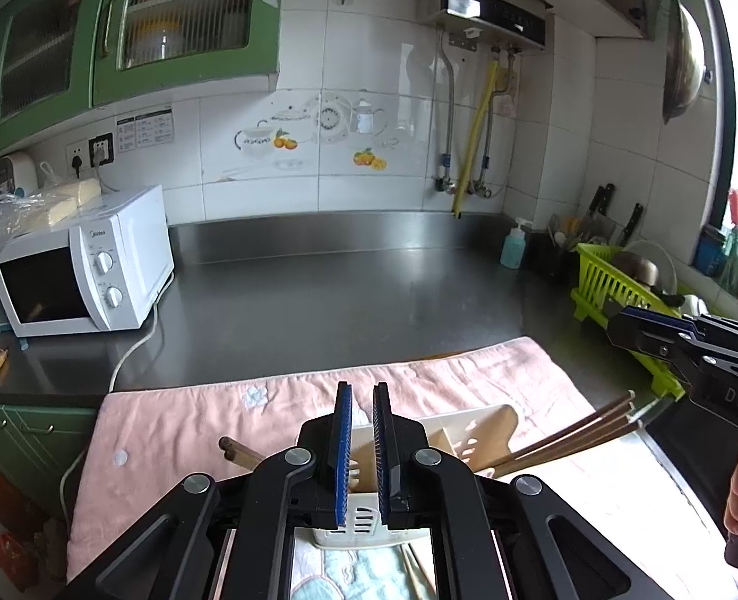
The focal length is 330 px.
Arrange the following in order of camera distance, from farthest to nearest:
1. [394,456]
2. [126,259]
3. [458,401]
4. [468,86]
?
[468,86], [126,259], [458,401], [394,456]

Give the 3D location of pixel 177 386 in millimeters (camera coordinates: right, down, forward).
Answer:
(-305, 136, 445)

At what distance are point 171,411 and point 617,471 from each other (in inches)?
26.00

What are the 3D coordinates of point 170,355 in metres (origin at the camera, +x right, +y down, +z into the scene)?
(-0.359, 0.098, 0.509)

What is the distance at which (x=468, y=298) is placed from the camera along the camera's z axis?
76.5 centimetres

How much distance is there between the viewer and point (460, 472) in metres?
0.07

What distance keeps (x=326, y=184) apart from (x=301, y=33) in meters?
0.46

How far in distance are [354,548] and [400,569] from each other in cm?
5.3

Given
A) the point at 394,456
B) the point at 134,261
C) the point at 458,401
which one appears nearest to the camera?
the point at 394,456

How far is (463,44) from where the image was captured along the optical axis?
740 millimetres

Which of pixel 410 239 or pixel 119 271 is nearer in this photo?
pixel 119 271

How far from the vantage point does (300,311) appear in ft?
2.19

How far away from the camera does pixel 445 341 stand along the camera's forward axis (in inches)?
23.98

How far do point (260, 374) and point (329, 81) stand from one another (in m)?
0.75

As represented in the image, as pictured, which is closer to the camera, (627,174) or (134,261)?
(134,261)

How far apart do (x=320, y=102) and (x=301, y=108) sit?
54mm

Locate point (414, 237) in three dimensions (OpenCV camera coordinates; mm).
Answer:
(145, -198, 1024)

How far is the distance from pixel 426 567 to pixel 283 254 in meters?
0.85

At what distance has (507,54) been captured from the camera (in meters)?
0.72

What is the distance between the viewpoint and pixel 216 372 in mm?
488

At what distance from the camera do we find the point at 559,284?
0.89 m

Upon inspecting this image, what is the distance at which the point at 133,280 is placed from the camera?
527mm

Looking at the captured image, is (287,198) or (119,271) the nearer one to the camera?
(119,271)
